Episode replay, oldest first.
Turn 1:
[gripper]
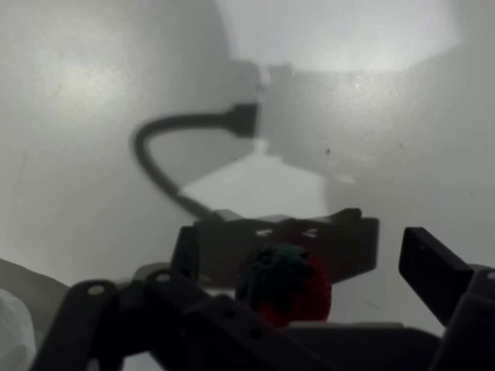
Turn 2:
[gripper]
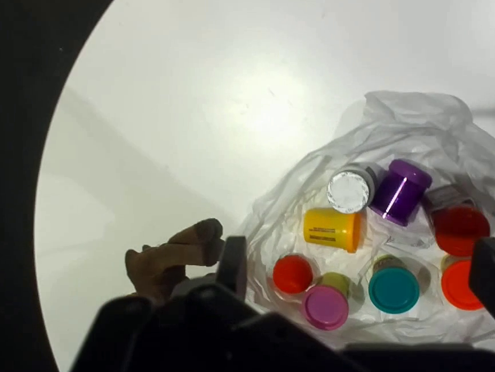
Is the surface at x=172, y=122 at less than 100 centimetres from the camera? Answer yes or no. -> Yes.
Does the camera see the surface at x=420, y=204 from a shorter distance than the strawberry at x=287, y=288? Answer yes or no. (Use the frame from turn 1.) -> No.
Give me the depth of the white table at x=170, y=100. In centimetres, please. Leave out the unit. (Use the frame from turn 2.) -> 51.6
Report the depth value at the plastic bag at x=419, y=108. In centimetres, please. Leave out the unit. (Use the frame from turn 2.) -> 43.2
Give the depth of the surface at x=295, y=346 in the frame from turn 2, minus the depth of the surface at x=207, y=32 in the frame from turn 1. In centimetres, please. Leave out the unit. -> -8.4
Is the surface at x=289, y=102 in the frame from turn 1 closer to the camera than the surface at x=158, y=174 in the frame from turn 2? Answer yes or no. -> Yes.
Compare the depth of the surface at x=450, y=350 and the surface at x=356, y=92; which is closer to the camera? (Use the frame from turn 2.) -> surface at x=450, y=350
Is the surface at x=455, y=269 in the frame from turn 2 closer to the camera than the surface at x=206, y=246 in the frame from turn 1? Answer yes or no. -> No.
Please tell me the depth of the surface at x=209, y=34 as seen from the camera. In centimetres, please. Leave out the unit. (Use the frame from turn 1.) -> 17.0
